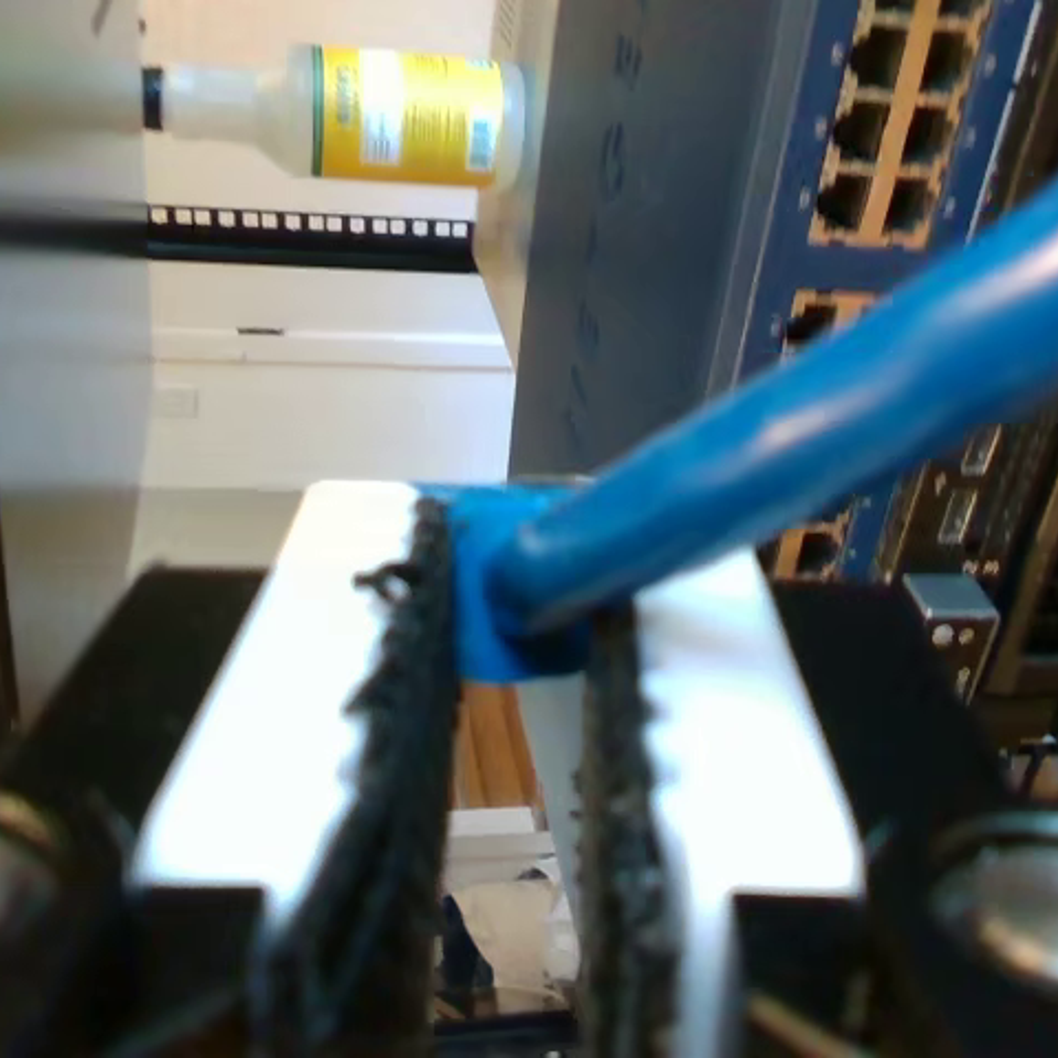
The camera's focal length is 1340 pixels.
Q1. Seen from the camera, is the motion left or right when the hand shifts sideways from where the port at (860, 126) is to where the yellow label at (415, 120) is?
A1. left

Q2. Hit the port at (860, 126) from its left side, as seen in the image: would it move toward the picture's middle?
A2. no

